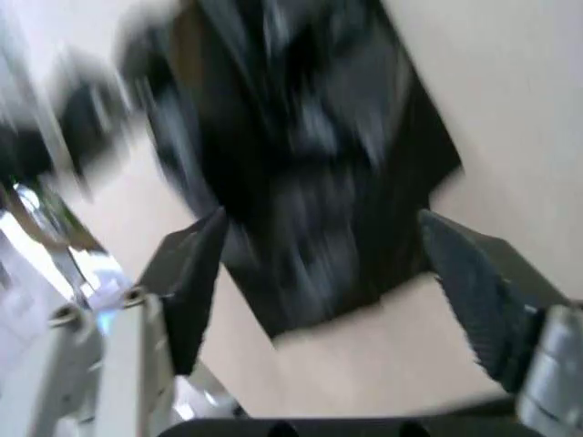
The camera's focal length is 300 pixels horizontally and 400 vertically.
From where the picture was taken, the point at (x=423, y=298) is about 500 millimeters away.
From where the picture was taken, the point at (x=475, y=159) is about 387 millimeters away.
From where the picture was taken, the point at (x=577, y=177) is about 362 millimeters away.
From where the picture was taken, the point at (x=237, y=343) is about 698 millimeters away.
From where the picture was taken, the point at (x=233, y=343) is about 701 millimeters away.
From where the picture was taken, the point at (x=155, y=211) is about 591 millimeters away.
